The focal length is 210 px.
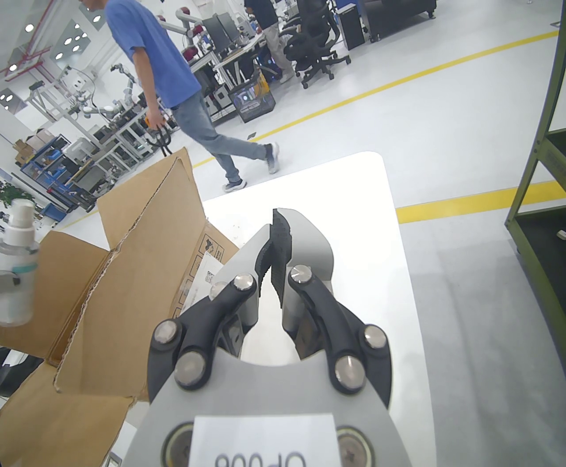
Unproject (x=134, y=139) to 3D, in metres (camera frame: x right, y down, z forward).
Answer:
(-2.762, -1.676, 4.066)

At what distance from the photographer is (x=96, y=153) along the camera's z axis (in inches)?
151.43

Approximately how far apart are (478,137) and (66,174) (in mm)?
5752

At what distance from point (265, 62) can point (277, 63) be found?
152 mm

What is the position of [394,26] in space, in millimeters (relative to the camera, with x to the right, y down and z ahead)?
(1394, -2315, 2276)

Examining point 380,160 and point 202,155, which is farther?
point 202,155

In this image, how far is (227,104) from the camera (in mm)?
3033

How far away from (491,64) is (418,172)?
45.50 inches

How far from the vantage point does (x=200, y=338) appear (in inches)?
2.55

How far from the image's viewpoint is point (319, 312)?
7.3 centimetres

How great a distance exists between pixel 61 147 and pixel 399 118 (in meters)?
5.61

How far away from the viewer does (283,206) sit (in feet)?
1.69

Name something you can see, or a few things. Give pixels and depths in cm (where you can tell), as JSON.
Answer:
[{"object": "held bottle", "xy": [16, 261]}, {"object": "white table", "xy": [354, 199], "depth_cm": 42.0}, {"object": "box", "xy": [132, 265]}]

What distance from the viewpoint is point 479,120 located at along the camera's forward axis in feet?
3.60

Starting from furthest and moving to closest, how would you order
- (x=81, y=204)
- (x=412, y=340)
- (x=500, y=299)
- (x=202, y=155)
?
1. (x=81, y=204)
2. (x=202, y=155)
3. (x=500, y=299)
4. (x=412, y=340)

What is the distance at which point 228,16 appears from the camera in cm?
250.4

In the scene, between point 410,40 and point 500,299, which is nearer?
point 500,299

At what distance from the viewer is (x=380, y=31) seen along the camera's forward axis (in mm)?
2328
